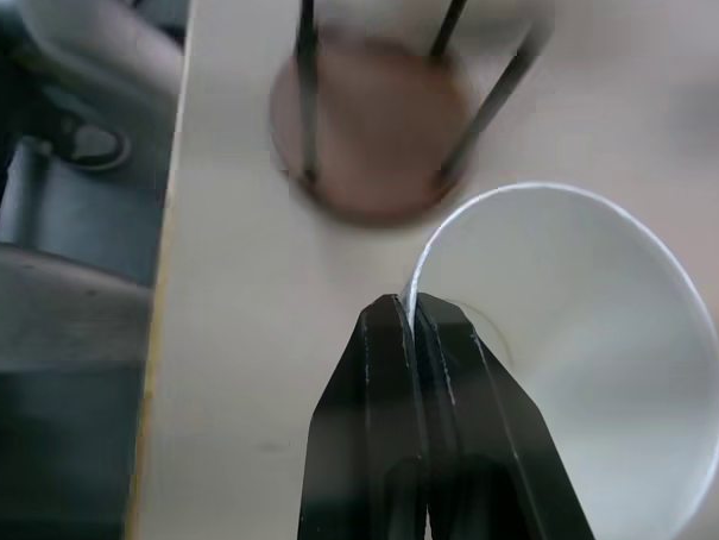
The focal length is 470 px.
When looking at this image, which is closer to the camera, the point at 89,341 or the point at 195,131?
the point at 195,131

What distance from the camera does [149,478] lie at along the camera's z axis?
204 millimetres

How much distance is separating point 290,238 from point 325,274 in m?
0.024

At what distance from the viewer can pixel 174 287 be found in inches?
8.60

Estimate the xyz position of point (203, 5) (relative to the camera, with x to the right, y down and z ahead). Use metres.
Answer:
(-0.081, -0.139, 0.243)

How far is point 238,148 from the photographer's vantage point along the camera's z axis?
23.2 centimetres

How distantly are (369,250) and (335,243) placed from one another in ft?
0.055

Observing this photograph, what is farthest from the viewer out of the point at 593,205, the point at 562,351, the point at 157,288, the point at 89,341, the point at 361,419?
the point at 89,341

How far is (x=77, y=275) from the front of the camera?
374 mm

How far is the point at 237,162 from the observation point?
23.1cm

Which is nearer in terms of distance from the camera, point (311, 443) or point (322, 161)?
point (311, 443)

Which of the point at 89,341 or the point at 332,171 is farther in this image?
the point at 89,341

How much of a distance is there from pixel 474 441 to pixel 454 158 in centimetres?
20.2

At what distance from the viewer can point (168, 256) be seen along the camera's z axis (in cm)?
22.0

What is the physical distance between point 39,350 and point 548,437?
0.394 m

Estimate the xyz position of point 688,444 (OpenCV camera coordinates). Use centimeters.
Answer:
(6.9, 3.6, 9.8)

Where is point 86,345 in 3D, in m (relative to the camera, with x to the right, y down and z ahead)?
(-0.221, 0.061, 0.378)

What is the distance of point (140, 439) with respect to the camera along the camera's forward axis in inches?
8.20

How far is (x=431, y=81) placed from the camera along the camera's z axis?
247 millimetres

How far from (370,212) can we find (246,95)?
0.087m

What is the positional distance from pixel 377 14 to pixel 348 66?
4.0 centimetres

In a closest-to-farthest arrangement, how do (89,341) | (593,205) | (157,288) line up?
(593,205), (157,288), (89,341)

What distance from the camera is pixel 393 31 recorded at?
0.252 m
